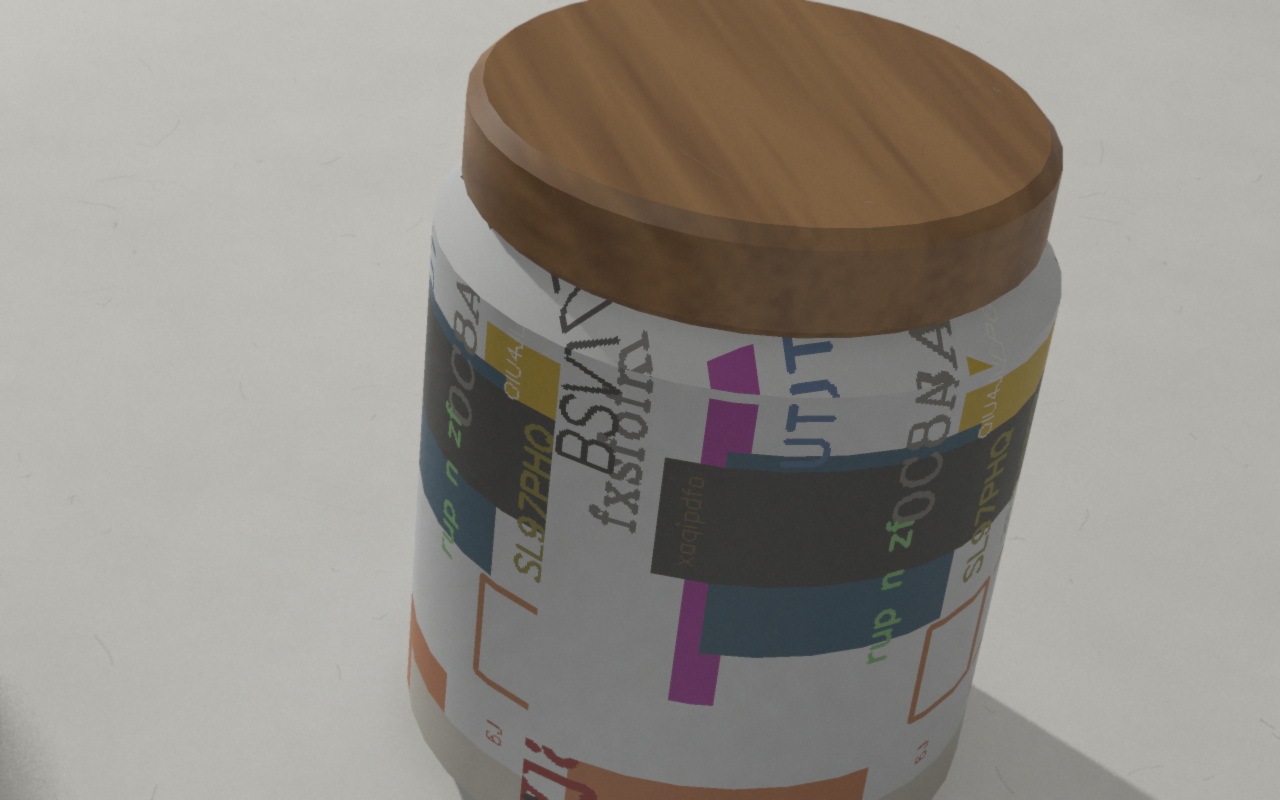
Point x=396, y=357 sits 0.419 meters from the camera.
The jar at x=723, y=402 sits 0.256 meters from the camera.
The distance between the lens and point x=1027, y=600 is 0.371 meters.
